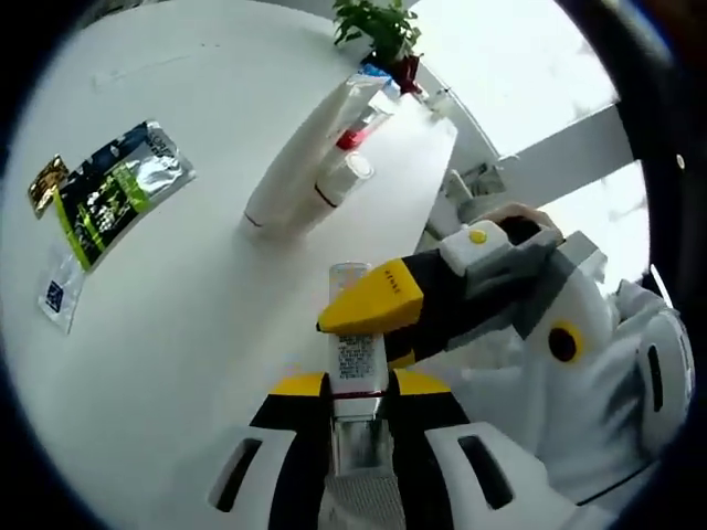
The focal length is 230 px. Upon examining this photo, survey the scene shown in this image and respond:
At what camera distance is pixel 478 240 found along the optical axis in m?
0.09

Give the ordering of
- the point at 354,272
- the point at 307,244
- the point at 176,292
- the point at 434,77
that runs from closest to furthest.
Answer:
the point at 354,272 < the point at 176,292 < the point at 307,244 < the point at 434,77

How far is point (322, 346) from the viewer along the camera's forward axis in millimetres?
236

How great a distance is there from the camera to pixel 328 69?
0.47 meters

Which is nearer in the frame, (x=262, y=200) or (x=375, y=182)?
(x=262, y=200)

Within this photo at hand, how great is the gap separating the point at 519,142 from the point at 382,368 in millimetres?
2517

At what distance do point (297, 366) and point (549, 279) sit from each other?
221 millimetres

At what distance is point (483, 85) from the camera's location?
4.768 feet

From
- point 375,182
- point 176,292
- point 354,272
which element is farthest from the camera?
point 375,182

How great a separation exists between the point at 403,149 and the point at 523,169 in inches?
80.67

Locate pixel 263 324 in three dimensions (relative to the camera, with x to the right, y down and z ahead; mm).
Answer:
(-89, 56, 203)

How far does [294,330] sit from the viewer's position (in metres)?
0.22

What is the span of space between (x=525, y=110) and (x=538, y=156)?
1.539ft

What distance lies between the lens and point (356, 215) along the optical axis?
338mm

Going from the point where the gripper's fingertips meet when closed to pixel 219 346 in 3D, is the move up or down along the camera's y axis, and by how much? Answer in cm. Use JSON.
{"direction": "down", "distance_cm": 2.0}

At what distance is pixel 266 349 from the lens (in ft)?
0.64

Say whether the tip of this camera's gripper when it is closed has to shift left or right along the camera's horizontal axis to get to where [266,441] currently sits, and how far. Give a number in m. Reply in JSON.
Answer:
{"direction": "left", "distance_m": 0.025}

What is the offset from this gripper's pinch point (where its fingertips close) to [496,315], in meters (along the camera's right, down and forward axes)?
(0.094, -0.017, 0.009)

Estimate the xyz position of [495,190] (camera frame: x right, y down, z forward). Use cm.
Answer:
(132.3, -71.8, 190.1)

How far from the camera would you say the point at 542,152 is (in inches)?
61.08

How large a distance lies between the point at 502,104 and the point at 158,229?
98.73 inches

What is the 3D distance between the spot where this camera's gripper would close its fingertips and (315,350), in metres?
0.12

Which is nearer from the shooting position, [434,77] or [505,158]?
[434,77]

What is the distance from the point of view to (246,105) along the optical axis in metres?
0.26

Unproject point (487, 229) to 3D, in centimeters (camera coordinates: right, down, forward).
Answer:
(5.9, -1.6, 9.4)

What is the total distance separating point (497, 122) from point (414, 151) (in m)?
1.87

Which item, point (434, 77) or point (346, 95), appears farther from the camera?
point (434, 77)
